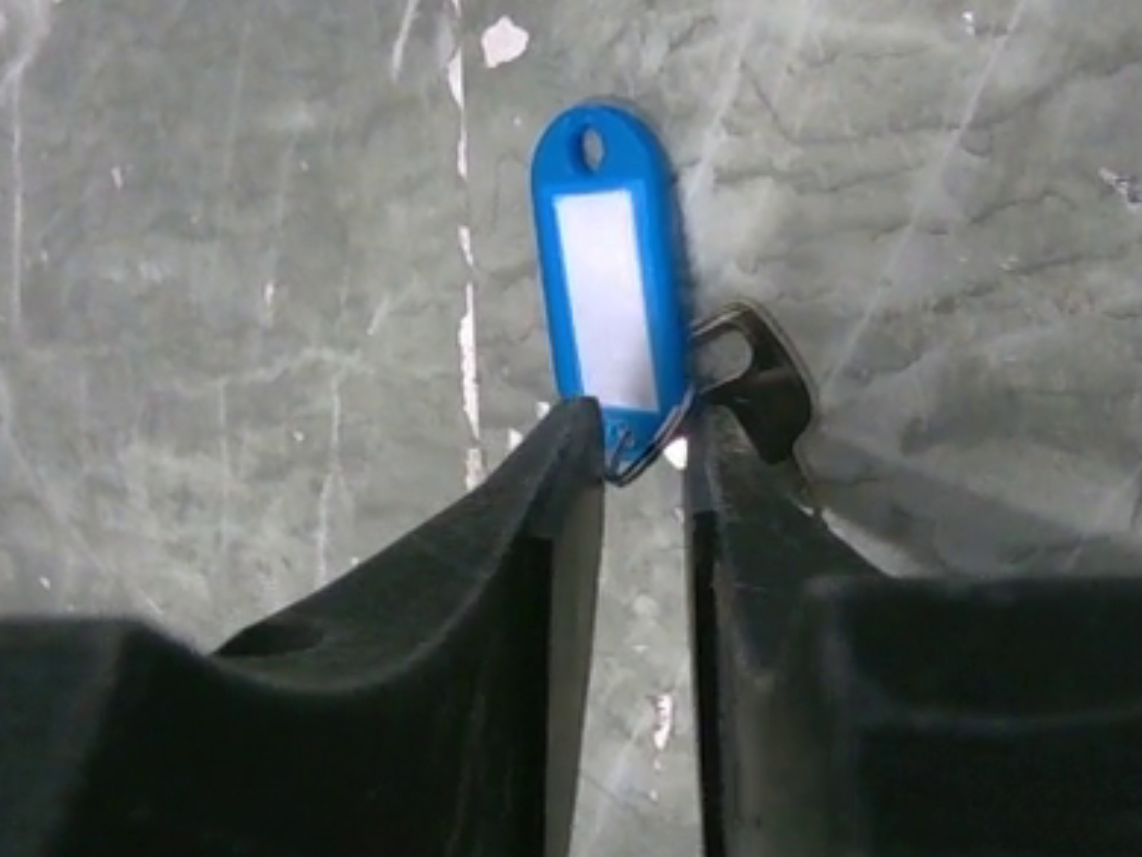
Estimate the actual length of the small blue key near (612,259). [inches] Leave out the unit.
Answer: 2.0
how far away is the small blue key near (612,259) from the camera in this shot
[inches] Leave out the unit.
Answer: 5.9
